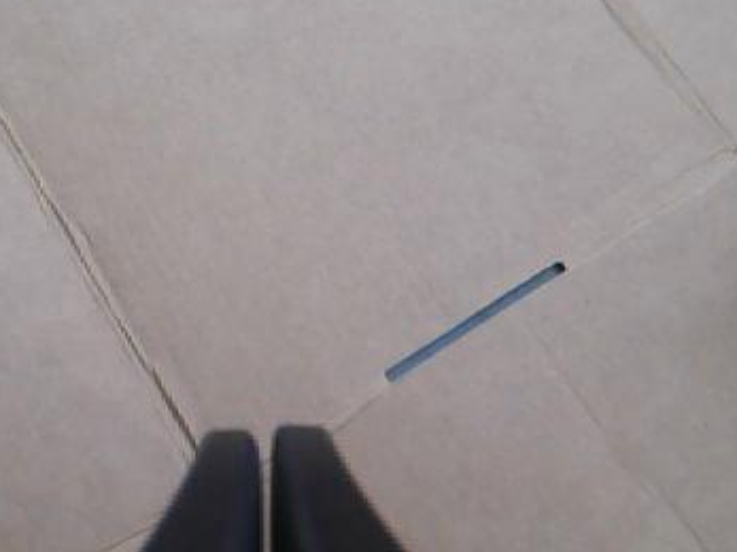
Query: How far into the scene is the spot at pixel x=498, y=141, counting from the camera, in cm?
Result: The depth is 31.0 cm.
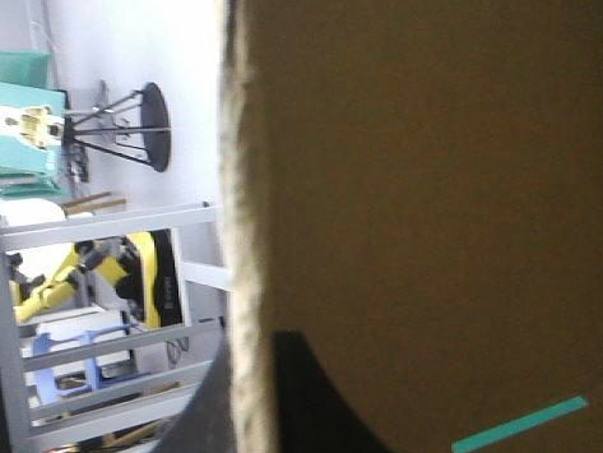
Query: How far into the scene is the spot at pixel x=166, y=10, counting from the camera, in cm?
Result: The depth is 286.8 cm.
